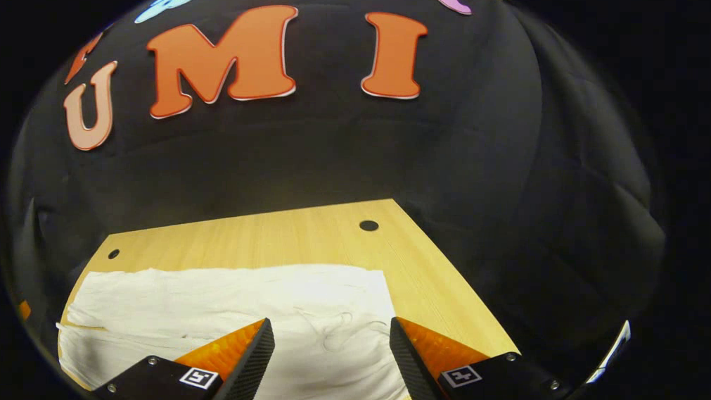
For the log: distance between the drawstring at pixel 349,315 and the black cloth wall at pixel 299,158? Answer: 17.6 in.
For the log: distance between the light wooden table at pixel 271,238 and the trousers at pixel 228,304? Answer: 9.1 in.
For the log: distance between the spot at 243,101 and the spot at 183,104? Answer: 6.1 in.
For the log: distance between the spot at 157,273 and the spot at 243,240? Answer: 9.7 in.
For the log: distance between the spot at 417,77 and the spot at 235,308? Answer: 28.8 in.
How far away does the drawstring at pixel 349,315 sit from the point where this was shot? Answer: 12.6 in.
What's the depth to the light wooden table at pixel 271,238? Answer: 20.3 in.
